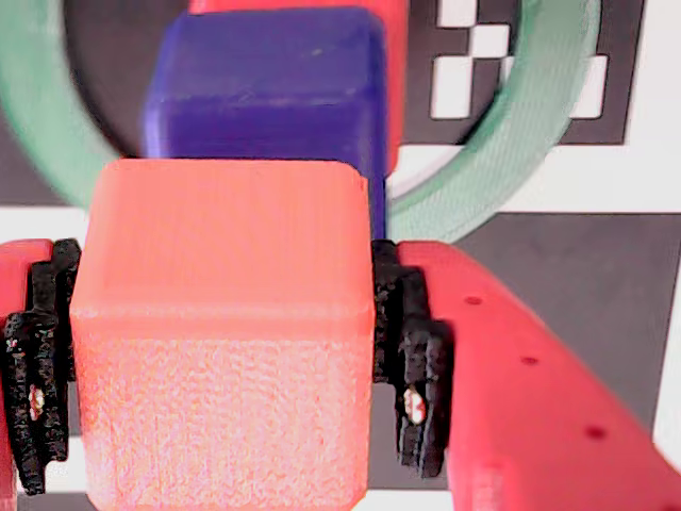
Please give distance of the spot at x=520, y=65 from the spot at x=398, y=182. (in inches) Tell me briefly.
Taking depth into account, the spot at x=520, y=65 and the spot at x=398, y=182 are 1.0in apart.

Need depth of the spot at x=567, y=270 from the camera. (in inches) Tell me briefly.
The spot at x=567, y=270 lies at roughly 4.3in from the camera.

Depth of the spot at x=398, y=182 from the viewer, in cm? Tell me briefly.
In camera coordinates, the spot at x=398, y=182 has a depth of 10.4cm.

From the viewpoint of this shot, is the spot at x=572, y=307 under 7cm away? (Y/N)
N

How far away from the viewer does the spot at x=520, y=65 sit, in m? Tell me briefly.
The spot at x=520, y=65 has a depth from the camera of 0.097m.

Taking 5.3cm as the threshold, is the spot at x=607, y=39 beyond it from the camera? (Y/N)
Y

